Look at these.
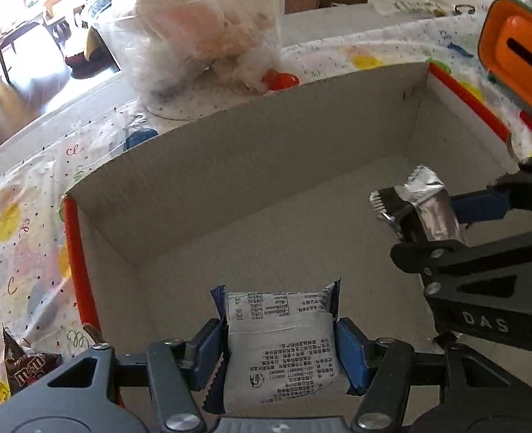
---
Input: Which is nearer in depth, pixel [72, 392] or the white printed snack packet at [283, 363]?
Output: Pixel [72, 392]
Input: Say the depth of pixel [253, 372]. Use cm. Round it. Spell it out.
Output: Fourteen centimetres
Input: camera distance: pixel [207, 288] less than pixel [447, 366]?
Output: No
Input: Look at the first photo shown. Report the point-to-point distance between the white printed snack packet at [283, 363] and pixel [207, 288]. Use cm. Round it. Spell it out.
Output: Twelve centimetres
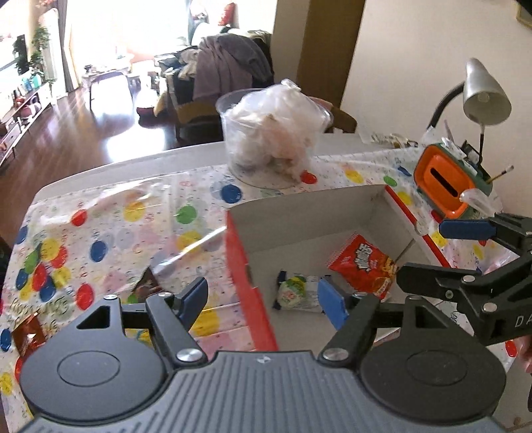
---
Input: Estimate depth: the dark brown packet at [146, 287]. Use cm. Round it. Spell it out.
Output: Thirty-one centimetres
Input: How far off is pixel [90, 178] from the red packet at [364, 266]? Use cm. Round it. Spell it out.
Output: Sixty-one centimetres
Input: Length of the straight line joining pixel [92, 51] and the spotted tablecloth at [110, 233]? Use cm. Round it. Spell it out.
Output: Four hundred fifty-eight centimetres
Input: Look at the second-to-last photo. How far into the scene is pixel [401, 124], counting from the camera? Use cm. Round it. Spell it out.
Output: Twenty-seven centimetres
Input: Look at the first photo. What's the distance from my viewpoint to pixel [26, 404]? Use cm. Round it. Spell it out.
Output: Five centimetres
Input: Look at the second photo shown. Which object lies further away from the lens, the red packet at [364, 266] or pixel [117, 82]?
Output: Pixel [117, 82]
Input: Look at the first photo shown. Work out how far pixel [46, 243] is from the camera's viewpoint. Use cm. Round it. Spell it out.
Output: Twenty-nine centimetres
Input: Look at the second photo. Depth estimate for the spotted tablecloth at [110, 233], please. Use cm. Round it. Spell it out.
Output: Forty centimetres
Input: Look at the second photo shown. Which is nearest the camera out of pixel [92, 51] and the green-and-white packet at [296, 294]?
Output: The green-and-white packet at [296, 294]
